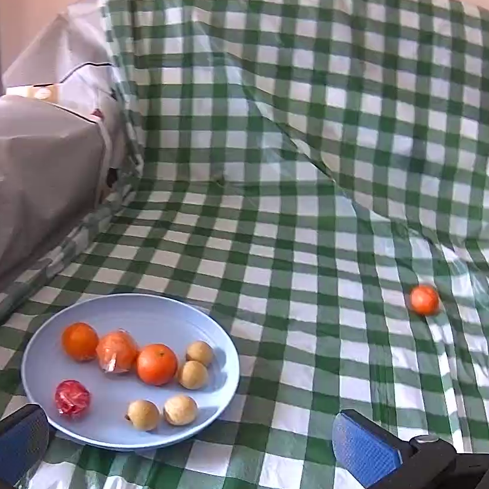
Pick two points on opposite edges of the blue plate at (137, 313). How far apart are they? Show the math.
Real size ≈ 19.5 cm
Opposite edges: (21, 362), (238, 382)
Size in the image = √((238 - 21)² + (382 - 362)²) = 218 px
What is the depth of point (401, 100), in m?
0.60
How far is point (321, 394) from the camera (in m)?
0.40
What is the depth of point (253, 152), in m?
0.68
